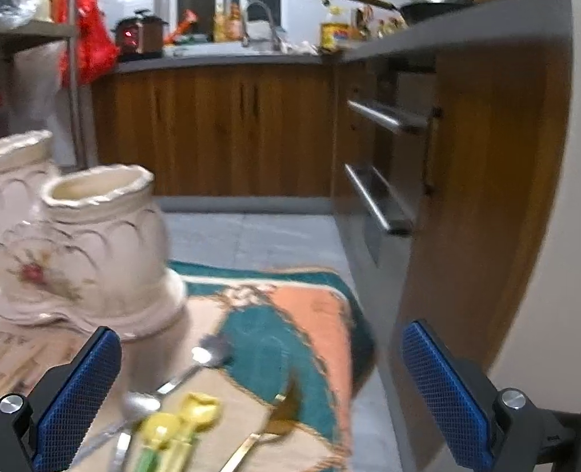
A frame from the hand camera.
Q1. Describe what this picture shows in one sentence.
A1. A kitchen with wooden cabinets and a dark counter is seen from a robot gripper, with spoons and a white ornate container in the foreground and a patterned green and orange rug on the floor.

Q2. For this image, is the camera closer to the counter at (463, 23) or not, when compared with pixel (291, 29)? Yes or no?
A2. Yes

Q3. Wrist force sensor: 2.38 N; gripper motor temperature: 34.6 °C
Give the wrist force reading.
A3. 2.38 N

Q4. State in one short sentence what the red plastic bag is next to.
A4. The red plastic bag is next to the metal shelf rack at the left.

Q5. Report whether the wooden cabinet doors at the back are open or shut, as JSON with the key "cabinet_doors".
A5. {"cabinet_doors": "shut"}

